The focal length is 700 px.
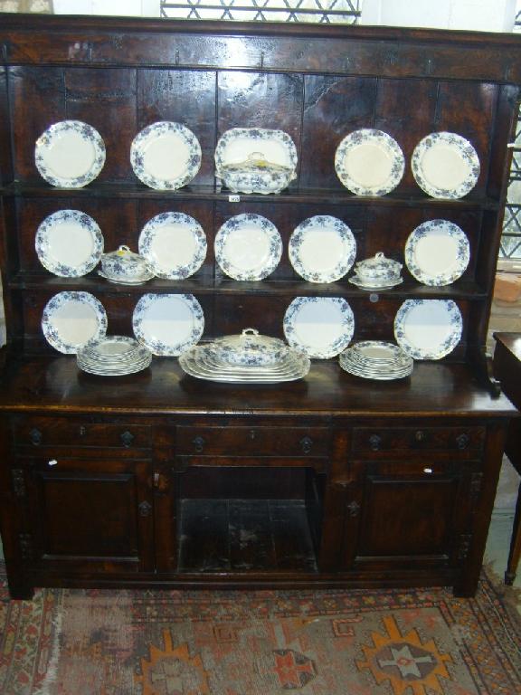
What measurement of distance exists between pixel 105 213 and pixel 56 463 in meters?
0.96

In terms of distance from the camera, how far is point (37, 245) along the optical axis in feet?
8.80

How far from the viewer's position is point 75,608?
8.51ft

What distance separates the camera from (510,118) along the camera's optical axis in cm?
250

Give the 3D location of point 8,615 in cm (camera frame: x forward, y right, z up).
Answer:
(255, -92, -98)

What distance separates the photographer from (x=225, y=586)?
265 cm

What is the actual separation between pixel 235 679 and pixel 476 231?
6.13ft

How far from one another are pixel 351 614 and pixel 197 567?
600 mm

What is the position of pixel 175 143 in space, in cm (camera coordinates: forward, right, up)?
(258, -31, 75)

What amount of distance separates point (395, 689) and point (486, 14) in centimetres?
244

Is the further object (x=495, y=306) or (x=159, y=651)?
(x=495, y=306)

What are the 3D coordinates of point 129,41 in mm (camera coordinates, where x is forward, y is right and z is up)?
(2305, -429, 1005)

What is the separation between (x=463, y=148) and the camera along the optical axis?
2625 mm

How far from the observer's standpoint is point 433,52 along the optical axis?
2.35 metres

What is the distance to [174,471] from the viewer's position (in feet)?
8.09

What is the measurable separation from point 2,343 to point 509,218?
2294 mm

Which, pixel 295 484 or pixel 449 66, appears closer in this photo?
pixel 449 66

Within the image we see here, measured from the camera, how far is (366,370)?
8.59 feet

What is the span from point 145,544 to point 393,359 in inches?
45.0

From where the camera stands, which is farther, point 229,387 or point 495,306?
point 495,306

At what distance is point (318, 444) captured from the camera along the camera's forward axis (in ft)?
8.05
